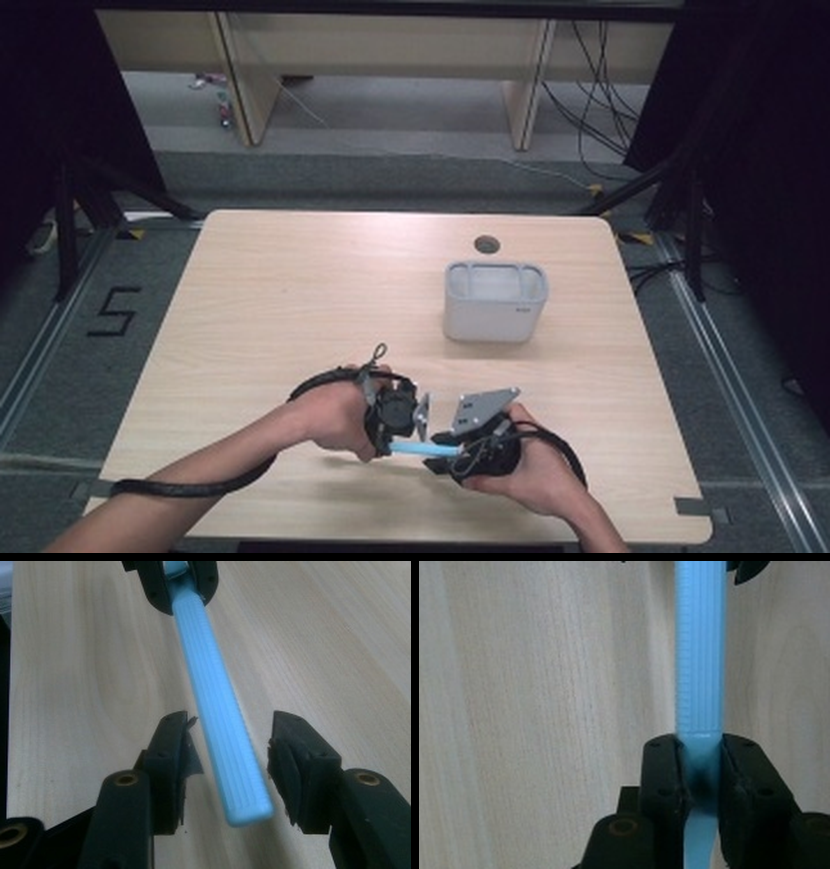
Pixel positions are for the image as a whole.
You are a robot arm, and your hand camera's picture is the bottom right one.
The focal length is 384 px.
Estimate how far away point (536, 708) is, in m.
0.15
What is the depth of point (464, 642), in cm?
14.6
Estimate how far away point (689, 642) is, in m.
0.08
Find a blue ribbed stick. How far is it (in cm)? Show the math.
Pixel: (700, 642)
Endpoints: (677, 738), (721, 738)
Size in pixels = 721 - 677 = 44 px
True size ~ 1.0 cm
Distance from the camera = focal length * true size / size in pixels = 384 * 1.0 / 44 = 8.7 cm
